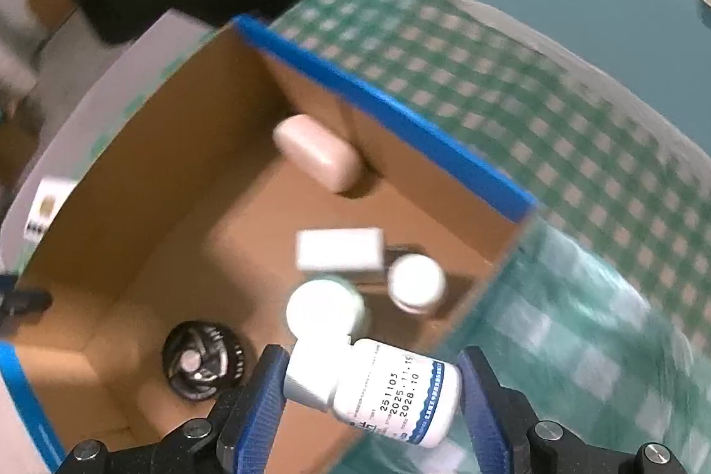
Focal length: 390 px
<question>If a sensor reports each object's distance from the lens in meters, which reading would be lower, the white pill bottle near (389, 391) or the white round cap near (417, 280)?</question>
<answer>the white pill bottle</answer>
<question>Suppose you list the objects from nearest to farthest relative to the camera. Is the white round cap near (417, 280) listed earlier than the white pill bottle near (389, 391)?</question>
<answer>no</answer>
